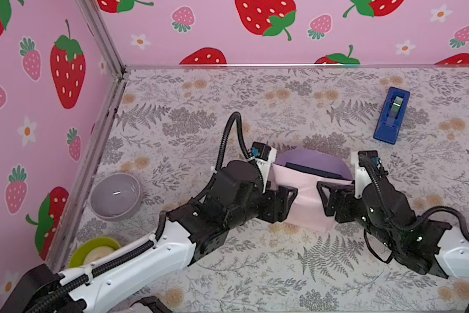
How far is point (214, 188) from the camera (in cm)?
63.8
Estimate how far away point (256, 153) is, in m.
0.737
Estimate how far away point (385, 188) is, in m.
0.652
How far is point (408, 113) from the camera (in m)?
1.126
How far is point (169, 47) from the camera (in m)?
1.225
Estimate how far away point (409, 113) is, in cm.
112.7
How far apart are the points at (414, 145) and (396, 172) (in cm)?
10.7
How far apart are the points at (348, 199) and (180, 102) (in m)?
0.629
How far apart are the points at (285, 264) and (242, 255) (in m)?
0.099
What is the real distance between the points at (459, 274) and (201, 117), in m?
0.766
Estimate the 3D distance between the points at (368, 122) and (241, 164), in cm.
54.7
